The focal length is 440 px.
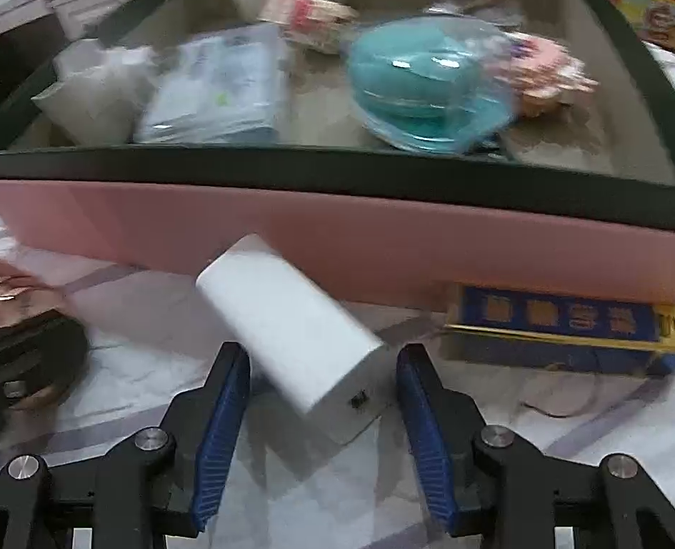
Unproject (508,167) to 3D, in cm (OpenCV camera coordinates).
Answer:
(3.6, -2.2, 8.7)

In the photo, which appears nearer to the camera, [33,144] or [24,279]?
[24,279]

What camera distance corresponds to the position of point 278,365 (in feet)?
0.301

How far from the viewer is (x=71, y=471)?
2.57 inches

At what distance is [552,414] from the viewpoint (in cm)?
11.0

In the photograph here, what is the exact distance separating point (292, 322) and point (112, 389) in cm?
7.9

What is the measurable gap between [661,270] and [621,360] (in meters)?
0.028

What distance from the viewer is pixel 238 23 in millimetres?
281

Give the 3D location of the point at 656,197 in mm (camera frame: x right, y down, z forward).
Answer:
(73, -16, 80)

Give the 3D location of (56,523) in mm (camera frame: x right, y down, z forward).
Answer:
(-50, 46, 58)

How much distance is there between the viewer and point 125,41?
0.748ft

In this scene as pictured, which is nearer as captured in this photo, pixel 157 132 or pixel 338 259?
pixel 338 259

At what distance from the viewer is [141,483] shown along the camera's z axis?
0.062 metres

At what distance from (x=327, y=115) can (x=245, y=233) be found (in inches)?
3.83

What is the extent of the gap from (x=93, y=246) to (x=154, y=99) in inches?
2.70

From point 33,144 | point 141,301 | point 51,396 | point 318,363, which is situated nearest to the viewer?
point 318,363

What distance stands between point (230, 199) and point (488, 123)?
3.63 inches

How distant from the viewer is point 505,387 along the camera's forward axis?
0.117 meters

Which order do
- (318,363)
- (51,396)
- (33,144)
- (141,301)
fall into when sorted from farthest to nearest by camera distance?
(33,144)
(141,301)
(51,396)
(318,363)

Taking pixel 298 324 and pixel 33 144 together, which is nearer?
pixel 298 324

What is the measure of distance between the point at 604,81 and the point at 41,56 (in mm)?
2518

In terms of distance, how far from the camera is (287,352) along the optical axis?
0.300 ft

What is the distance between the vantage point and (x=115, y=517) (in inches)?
2.12
